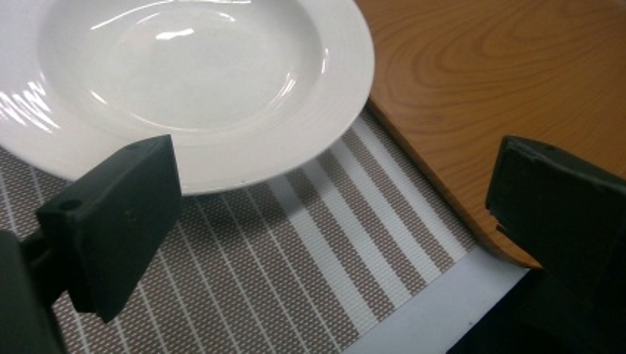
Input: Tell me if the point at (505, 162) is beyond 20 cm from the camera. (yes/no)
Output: No.
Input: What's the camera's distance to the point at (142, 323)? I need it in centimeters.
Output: 13.6 cm.
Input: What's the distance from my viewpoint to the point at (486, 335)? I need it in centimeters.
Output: 16.0 cm.
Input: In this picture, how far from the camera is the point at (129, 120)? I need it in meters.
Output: 0.175 m.
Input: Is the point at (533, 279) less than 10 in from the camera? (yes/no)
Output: Yes.
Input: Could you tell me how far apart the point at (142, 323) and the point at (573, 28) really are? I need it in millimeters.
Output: 426 mm.
